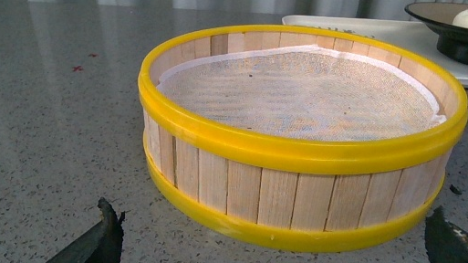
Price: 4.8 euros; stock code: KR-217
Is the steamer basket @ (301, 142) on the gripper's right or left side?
right
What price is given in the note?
The price given is 4.8 euros.
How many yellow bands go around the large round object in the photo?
There are two yellow bands around it.
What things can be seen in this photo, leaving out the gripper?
A round wooden steamer basket with yellow rims, a white tray and part of a dark bowl or pan can be seen on a speckled grey surface.
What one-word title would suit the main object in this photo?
Steamer
